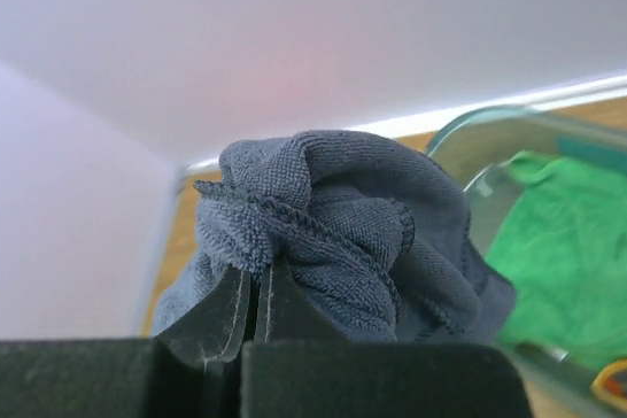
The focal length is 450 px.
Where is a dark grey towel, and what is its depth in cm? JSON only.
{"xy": [370, 221], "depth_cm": 14.1}
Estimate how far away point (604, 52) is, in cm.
51.4
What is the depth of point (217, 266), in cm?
12.7
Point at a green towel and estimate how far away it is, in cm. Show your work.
Location: (569, 244)
Edge pixels: (565, 157), (565, 349)
Size in pixels = 349 - 157 = 192 px
Real size ≈ 20.2 cm
Distance = focal length * real size / size in pixels = 450 * 20.2 / 192 = 47.3 cm
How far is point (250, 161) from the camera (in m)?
0.133
